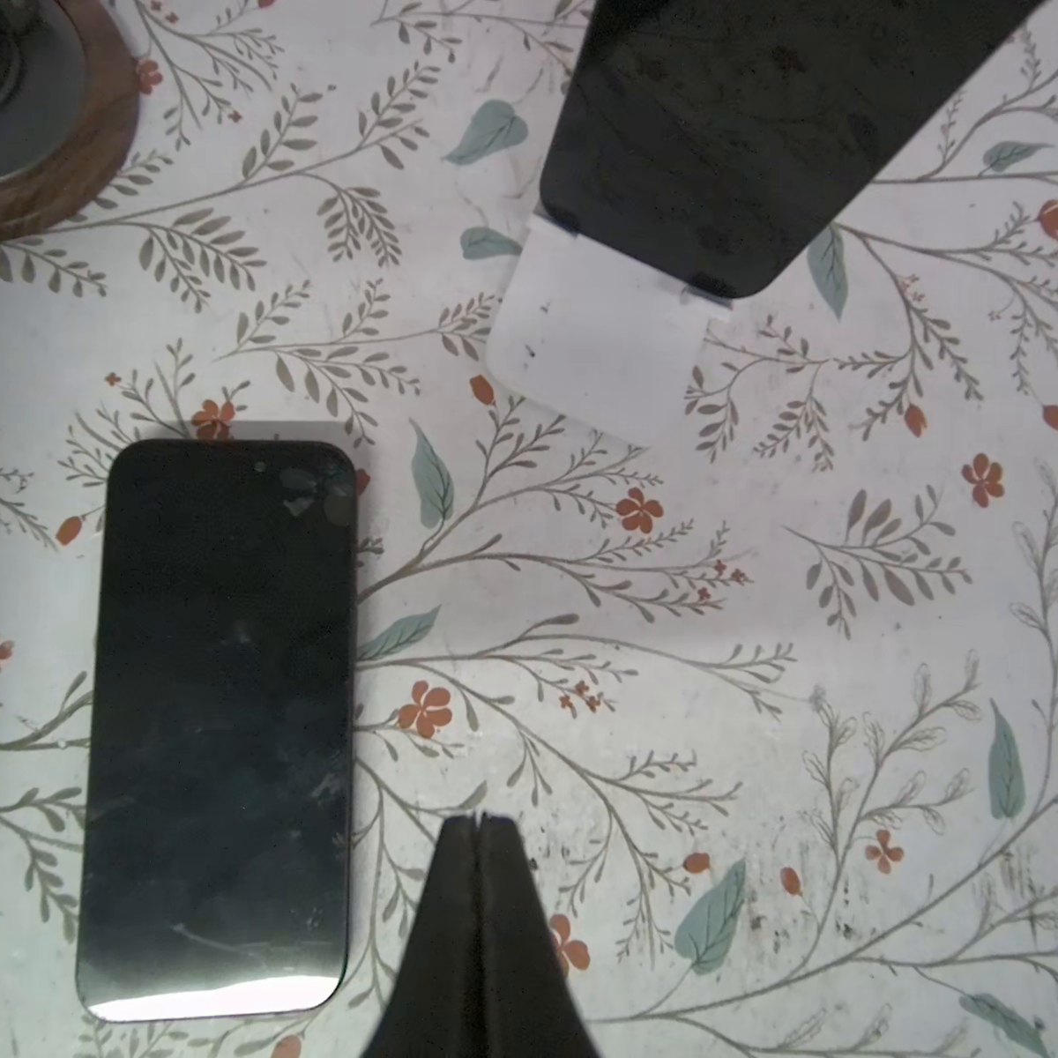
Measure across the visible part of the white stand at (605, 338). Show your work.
Physical size ≈ 6.5 cm
Opposite edges: (506, 293), (688, 377)
Size in pixels = √((688 - 506)² + (377 - 293)²) = 200 px
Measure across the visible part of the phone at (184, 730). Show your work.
Physical size ≈ 6.9 cm
Opposite edges: (92, 728), (349, 734)
Size in pixels = √((349 - 92)² + (734 - 728)²) = 257 px
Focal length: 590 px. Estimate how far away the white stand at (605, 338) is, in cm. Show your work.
Distance from the camera = focal length · physical size / size in pixels = 590 · 6.5 / 200 = 19.2 cm
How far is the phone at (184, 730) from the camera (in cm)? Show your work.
Distance from the camera = focal length · physical size / size in pixels = 590 · 6.9 / 257 = 15.8 cm
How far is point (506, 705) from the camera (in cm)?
18.3
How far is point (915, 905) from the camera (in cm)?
18.8
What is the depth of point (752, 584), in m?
0.197
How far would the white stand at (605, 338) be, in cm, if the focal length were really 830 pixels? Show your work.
Distance from the camera = focal length · physical size / size in pixels = 830 · 6.5 / 200 = 27.0 cm
